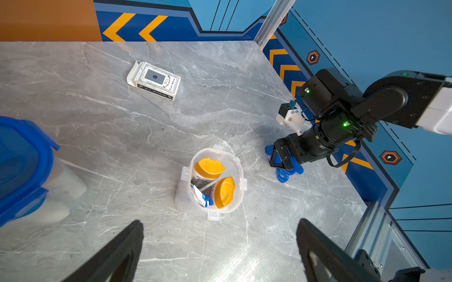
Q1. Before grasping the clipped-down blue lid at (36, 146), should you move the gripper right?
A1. no

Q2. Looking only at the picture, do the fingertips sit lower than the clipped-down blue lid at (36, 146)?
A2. yes

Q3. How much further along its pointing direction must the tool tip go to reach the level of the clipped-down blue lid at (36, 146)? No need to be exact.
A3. 6cm

